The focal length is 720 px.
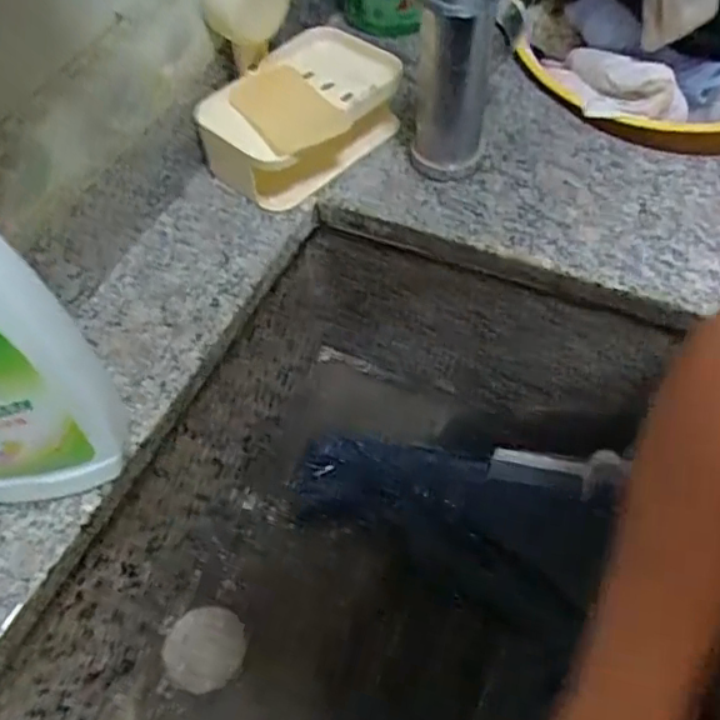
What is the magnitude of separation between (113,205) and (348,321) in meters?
0.219

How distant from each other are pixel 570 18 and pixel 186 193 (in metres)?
0.343

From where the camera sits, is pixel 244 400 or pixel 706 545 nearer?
pixel 706 545

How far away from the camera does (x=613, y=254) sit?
45.6cm

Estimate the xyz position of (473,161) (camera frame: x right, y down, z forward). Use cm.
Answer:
(7.7, -13.5, 49.2)

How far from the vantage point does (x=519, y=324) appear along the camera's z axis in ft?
1.680

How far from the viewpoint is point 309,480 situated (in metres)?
0.569

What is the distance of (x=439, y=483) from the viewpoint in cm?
55.2

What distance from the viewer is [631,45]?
21.59 inches

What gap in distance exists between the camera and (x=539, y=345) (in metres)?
0.520

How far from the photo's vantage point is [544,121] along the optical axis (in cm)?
52.8

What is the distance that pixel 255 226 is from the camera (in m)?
0.478

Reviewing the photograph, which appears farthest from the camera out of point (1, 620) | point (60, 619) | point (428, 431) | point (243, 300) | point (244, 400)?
point (428, 431)

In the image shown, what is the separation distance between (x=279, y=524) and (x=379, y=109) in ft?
1.031

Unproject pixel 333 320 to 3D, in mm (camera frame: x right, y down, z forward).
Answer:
(-22, -33, 600)

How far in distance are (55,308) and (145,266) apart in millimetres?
166

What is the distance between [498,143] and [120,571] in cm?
38.4

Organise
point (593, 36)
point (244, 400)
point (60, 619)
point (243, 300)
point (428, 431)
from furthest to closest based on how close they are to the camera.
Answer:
1. point (428, 431)
2. point (593, 36)
3. point (244, 400)
4. point (243, 300)
5. point (60, 619)

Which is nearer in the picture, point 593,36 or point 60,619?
point 60,619

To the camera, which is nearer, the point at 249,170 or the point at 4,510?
the point at 4,510

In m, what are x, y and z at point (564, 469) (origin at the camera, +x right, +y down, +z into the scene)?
(0.146, 0.078, 0.516)

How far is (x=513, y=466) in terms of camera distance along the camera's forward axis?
0.539 meters

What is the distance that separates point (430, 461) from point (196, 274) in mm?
237
